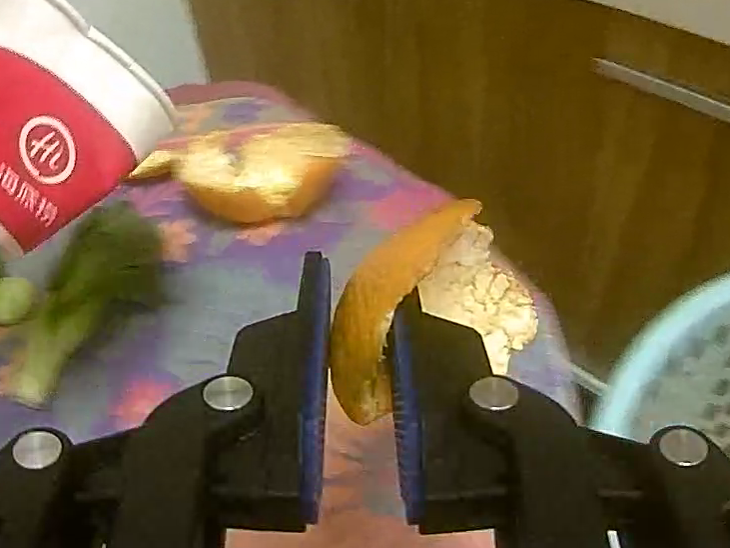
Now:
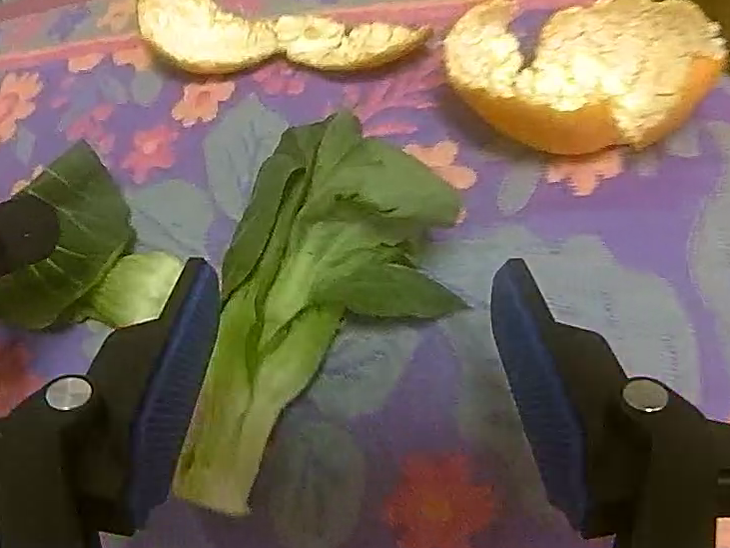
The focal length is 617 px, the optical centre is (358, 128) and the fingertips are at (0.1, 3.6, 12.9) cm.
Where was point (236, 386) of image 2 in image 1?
[43, 335]
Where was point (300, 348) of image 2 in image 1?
[81, 320]
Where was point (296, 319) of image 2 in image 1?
[79, 304]
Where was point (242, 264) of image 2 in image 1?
[54, 271]
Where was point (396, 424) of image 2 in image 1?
[129, 363]
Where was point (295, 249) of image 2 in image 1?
[78, 265]
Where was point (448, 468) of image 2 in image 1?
[152, 384]
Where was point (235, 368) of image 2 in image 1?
[43, 327]
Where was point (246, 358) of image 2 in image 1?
[50, 322]
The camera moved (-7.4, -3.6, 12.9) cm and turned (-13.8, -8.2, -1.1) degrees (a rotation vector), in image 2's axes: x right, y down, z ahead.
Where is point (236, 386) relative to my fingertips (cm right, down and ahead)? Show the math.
In image 1: (43, 335)
Lens distortion: too large to triangulate
Depth by eye ≈ 14.2 cm
Right of the camera ≈ -3.1 cm
Down from the camera ≈ 6.4 cm
From the fingertips = (right, down, depth) - fingertips = (-3.1, 6.4, 14.2) - (0.1, 3.6, 12.9) = (-3.2, 2.8, 1.3) cm
Between the fingers? no
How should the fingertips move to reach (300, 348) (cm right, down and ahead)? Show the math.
In image 1: (81, 320)
Lens distortion: too large to triangulate
Depth by eye ≈ 14.8 cm
Right of the camera ≈ -1.5 cm
Down from the camera ≈ 5.5 cm
From the fingertips = (right, down, depth) - fingertips = (-1.5, 5.5, 14.8) - (0.1, 3.6, 12.9) = (-1.6, 1.9, 1.9) cm
Between the fingers? no
